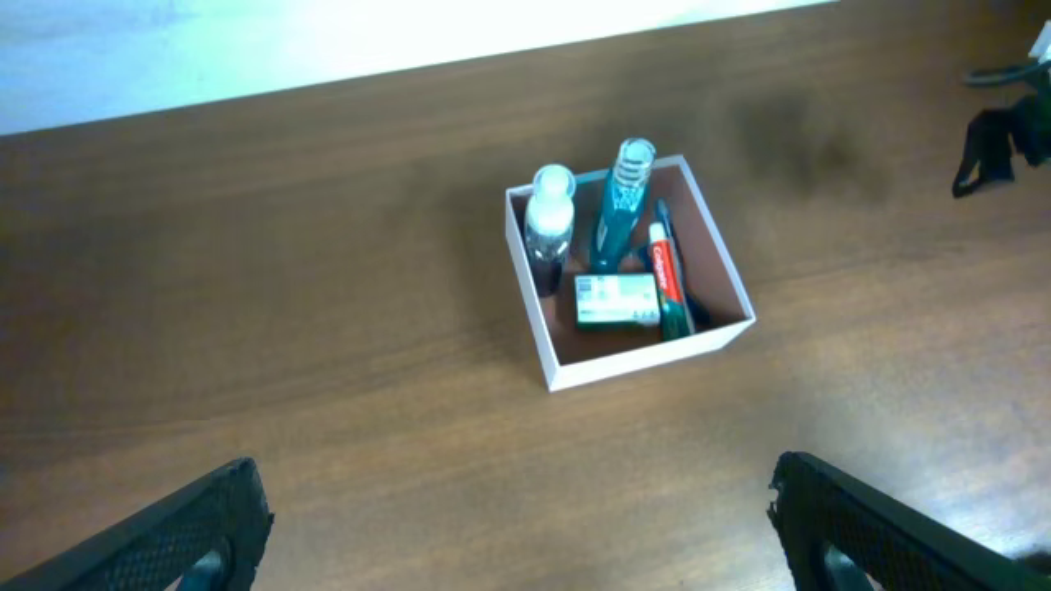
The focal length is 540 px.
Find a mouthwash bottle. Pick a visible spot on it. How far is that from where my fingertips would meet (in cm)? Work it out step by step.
Where the fingertips would meet: pixel (521, 485), depth ≈ 9.5 cm
Mouthwash bottle: pixel (626, 191), depth ≈ 47.7 cm
Forward = object depth − fingertip depth = 47.7 − 9.5 = 38.2 cm
Right of the fingertips ≈ 9.0 cm
Down from the fingertips ≈ -12.8 cm
Total distance = √(forward² + right² + down²) = √(38.2² + 9.0² + (-12.8)²) = 41.3 cm
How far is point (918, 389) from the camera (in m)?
0.56
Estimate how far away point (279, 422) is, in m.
0.53
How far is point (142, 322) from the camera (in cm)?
56.6
